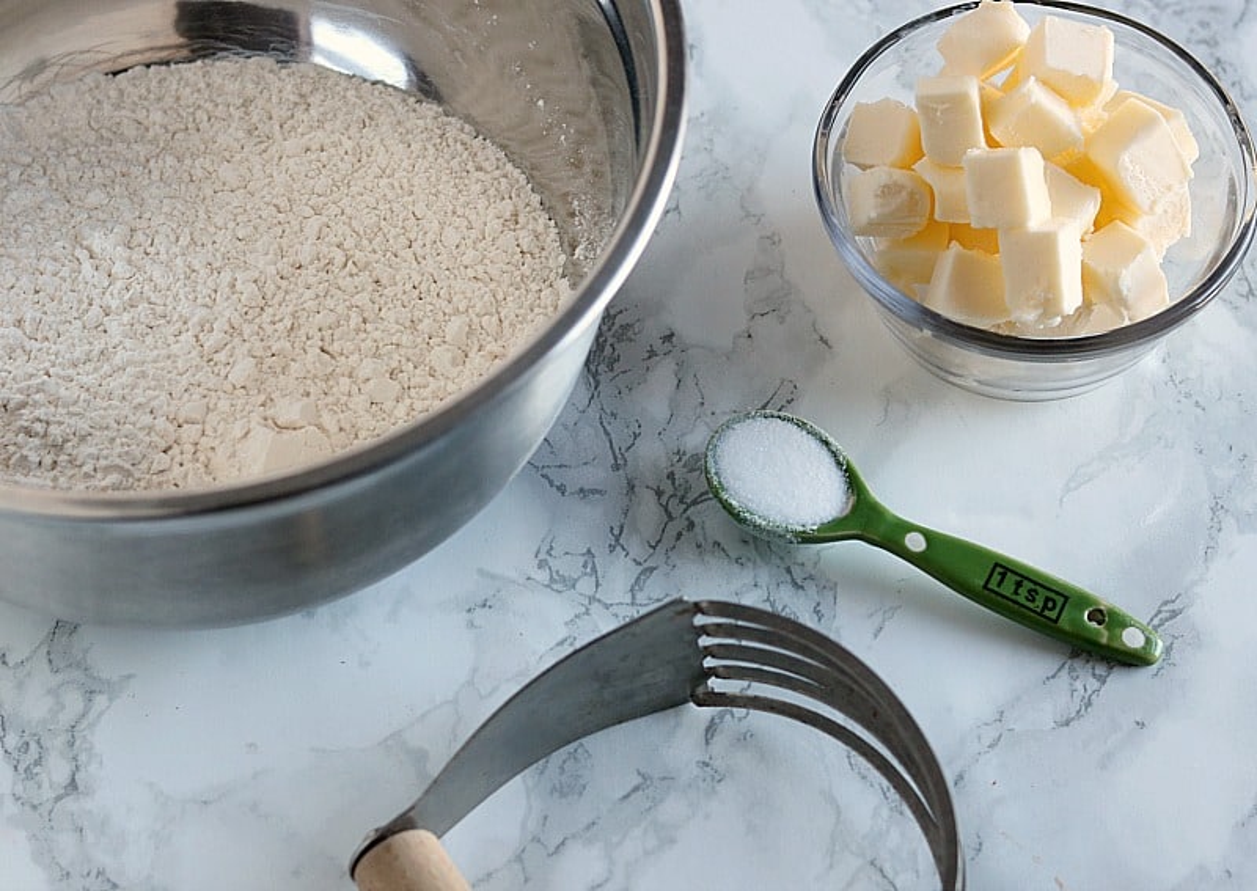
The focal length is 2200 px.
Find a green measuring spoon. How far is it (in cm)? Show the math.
Position in the image: (842, 506)
Edge pixels: (707, 443), (1160, 657)
Size in the image = sqrt((1160 - 707)^2 + (657 - 443)^2) = 501 px
Real size: about 12.0 cm
Distance = focal length * real size / size in the image = 2200 * 12.0 / 501 = 52.7 cm
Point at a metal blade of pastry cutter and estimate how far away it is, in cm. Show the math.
Position in the image: (564, 714)
Edge pixels: (354, 855), (693, 626)
Size in the image = sqrt((693 - 354)^2 + (855 - 626)^2) = 409 px
Real size: about 9.1 cm
Distance = focal length * real size / size in the image = 2200 * 9.1 / 409 = 48.9 cm
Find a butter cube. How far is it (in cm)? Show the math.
Position in the image: (1138, 156)
Edge pixels: (1114, 110), (1160, 200)
Size in the image = sqrt((1160 - 1114)^2 + (200 - 110)^2) = 101 px
Real size: about 2.4 cm
Distance = focal length * real size / size in the image = 2200 * 2.4 / 101 = 52.3 cm
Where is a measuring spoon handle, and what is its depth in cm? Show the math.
Position in the image: (1017, 590)
Edge pixels: (866, 524), (1158, 656)
Size in the image = sqrt((1158 - 866)^2 + (656 - 524)^2) = 320 px
Real size: about 7.6 cm
Distance = focal length * real size / size in the image = 2200 * 7.6 / 320 = 52.2 cm
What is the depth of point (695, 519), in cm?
54.0
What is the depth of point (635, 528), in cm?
53.9
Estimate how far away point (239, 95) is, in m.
0.588
